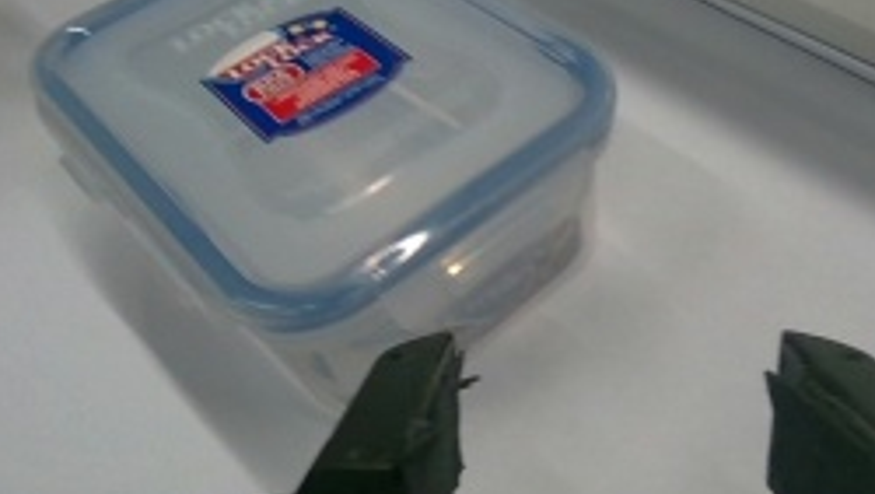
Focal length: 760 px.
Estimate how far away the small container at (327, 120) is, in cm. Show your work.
Real size ~ 9.4 cm
Opposite edges: (158, 268), (502, 3)
Apparent size = sqrt((502 - 158)**2 + (268 - 3)**2) = 434 px
Distance = focal length * real size / apparent size = 760 * 9.4 / 434 = 16.5 cm
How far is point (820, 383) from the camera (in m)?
0.089
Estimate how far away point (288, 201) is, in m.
0.141
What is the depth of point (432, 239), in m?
0.136
